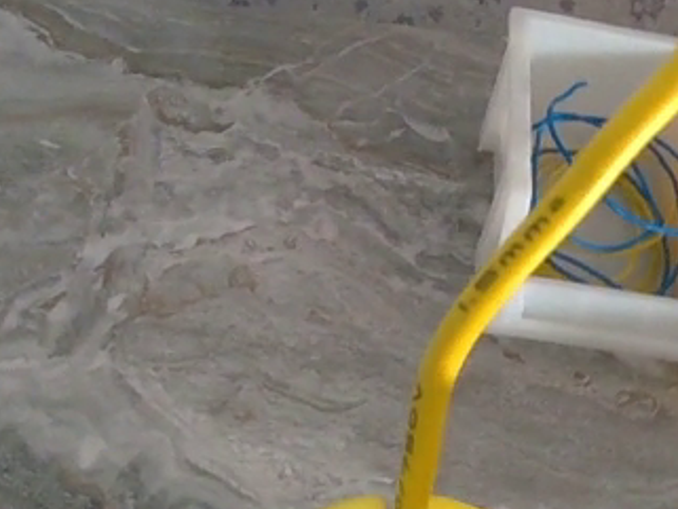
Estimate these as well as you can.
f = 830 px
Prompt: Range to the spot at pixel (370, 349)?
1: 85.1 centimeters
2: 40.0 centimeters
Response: 2

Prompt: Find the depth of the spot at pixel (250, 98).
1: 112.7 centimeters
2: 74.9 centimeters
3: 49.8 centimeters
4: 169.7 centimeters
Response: 3

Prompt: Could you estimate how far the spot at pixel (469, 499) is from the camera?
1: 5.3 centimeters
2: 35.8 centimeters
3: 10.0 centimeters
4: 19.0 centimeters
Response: 2

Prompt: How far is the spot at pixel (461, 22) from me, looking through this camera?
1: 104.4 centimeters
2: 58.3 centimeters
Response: 2

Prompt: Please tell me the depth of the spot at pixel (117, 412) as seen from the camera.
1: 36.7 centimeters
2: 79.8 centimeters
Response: 1

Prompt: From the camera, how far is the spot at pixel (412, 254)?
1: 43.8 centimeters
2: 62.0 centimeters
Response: 1

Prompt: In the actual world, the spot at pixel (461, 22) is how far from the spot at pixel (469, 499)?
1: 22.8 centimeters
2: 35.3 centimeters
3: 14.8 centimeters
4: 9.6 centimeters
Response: 2

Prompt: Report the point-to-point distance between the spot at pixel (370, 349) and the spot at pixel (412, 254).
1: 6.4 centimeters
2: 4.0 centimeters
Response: 1

